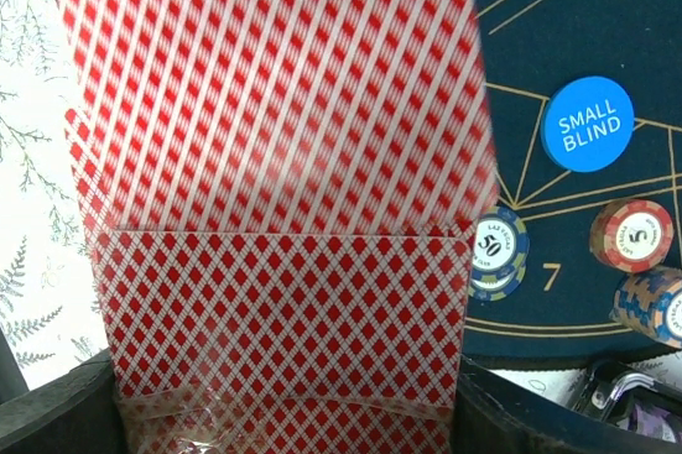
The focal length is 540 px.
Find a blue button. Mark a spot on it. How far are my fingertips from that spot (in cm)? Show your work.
Where the fingertips would meet: at (280, 335), depth: about 14.9 cm
Blue button: at (589, 115), depth: about 28.6 cm
Forward = object depth - fingertip depth = 28.6 - 14.9 = 13.7 cm
Right of the fingertips: about 16.6 cm
Down from the fingertips: about -10.1 cm
Total distance = sqrt(forward^2 + right^2 + down^2) = sqrt(13.7^2 + 16.6^2 + (-10.1)^2) = 23.8 cm
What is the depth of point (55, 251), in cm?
29.1
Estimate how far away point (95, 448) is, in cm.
9.2
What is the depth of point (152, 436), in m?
0.10
